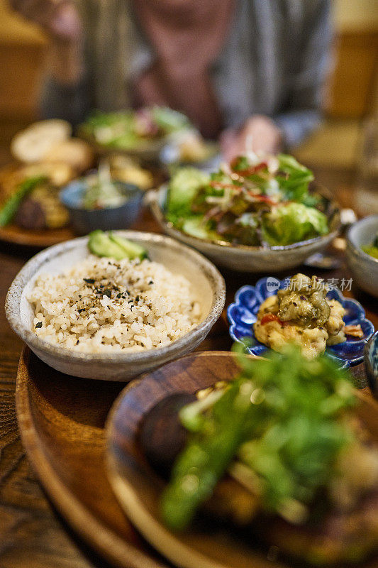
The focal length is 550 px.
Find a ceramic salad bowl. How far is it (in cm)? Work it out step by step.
Pixel: (247, 252)
Edges: (162, 228), (325, 248)
Span in pixels = sqrt((325 - 162)^2 + (248 - 228)^2) = 164 px
Real span ≈ 12.5 cm
Distance from the camera = focal length * real span / span in pixels = 550 * 12.5 / 164 = 41.9 cm
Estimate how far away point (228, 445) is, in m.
0.256
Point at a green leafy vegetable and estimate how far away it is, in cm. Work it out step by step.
Pixel: (264, 434)
Edges: (161, 503), (348, 377)
Span in pixels = sqrt((348 - 161)^2 + (503 - 377)^2) = 225 px
Real span ≈ 10.6 cm
Distance from the camera = focal length * real span / span in pixels = 550 * 10.6 / 225 = 25.9 cm
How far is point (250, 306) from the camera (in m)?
0.403
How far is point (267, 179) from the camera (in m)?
0.452
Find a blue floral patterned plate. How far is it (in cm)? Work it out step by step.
Pixel: (269, 288)
Edges: (228, 307), (370, 335)
Span in pixels = sqrt((370 - 228)^2 + (335 - 307)^2) = 145 px
Real span ≈ 10.3 cm
Distance from the camera = focal length * real span / span in pixels = 550 * 10.3 / 145 = 39.1 cm
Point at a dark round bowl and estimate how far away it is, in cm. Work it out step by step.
Pixel: (100, 215)
Edges: (63, 204), (139, 209)
Span in pixels = sqrt((139 - 63)^2 + (209 - 204)^2) = 76 px
Real span ≈ 7.1 cm
Distance from the camera = focal length * real span / span in pixels = 550 * 7.1 / 76 = 51.4 cm
